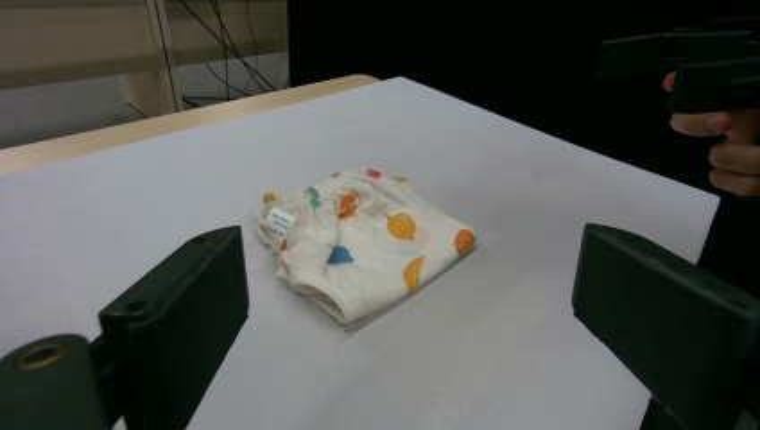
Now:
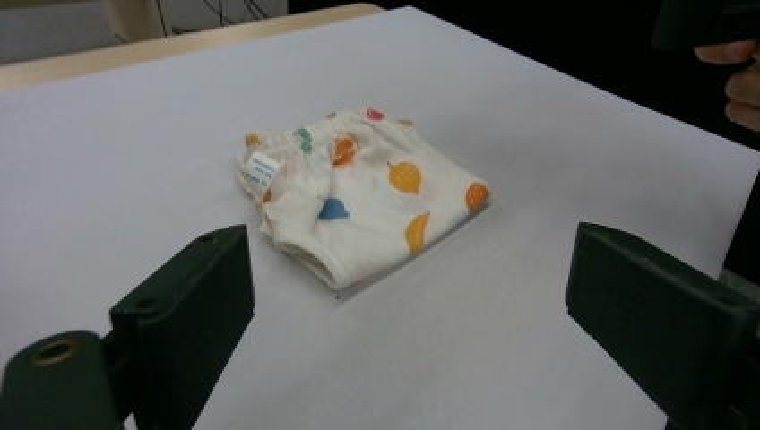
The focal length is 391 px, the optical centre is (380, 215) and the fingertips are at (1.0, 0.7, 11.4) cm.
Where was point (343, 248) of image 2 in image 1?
[350, 287]
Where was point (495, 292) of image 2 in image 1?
[484, 324]
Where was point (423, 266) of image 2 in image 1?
[420, 302]
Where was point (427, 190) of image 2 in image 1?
[421, 237]
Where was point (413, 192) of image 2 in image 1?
[408, 239]
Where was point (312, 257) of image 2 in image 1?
[324, 295]
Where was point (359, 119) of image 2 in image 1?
[359, 177]
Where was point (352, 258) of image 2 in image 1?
[358, 295]
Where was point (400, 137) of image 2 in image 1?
[396, 192]
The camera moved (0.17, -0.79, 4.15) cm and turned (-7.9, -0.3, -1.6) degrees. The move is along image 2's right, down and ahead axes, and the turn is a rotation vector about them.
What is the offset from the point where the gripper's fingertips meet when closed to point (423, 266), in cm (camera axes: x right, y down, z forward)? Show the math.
Same point in image 1: (420, 302)
Lens distortion: small
With the camera's turn undone = (420, 302) rotated by (7.9, 0.3, 1.6) degrees = (420, 248)
Parallax in y = 248 - 266 = -18 px
Pixels from centre = 248 - 215 = 33 px
Depth = (focal length * move down - pixels from centre * move ahead) / parallax = (391 * (-0.79) - 33 * 4.15) / (-18) = (-308.89 - 136.95) / (-18) = -445.84 / (-18) = 24.8 cm
Right of the camera = (x - centre x) * depth / focal length = (423 - 380) * 24.8 / 391 = 2.7 cm
Down from the camera = (y - centre y) * depth / focal length = (266 - 215) * 24.8 / 391 = 3.2 cm
Offset = (right, down, depth) - fingertips = (2.7, 3.2, 24.8) - (1.0, 0.7, 11.4) = (1.7, 2.5, 13.4) cm
Between the fingers? no
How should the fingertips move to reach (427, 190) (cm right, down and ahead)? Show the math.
Same point in image 1: (421, 237)
Lens distortion: small
With the camera's turn undone = (421, 237) rotated by (7.9, 0.3, 1.6) degrees = (423, 184)
Parallax in y = 184 - 190 = -6 px, too small to triangulate
Estimated depth: about 29.6 cm
Right of the camera = (x - centre x) * depth / focal length = (427 - 380) * 29.6 / 391 = 3.6 cm
Down from the camera = (y - centre y) * depth / focal length = (190 - 215) * 29.6 / 391 = -1.9 cm
Offset = (right, down, depth) - fingertips = (3.6, -1.9, 29.6) - (1.0, 0.7, 11.4) = (2.6, -2.6, 18.2) cm
Between the fingers? no
